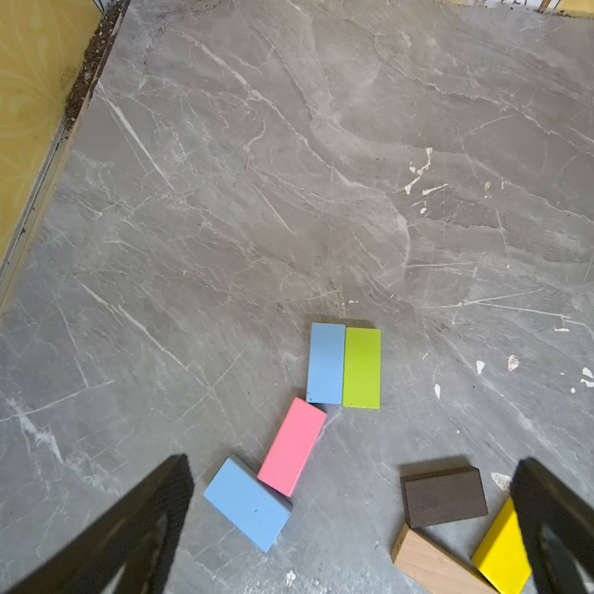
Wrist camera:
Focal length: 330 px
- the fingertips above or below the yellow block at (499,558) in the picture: above
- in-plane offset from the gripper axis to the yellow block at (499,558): 11.0 centimeters right / 18.0 centimeters down
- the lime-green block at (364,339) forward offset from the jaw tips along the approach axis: 16.8 centimeters
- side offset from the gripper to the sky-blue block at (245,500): 7.3 centimeters left
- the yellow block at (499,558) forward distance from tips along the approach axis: 6.7 centimeters
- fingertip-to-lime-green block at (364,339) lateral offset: 1.6 centimeters right
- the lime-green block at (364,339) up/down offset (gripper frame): 7.4 centimeters down
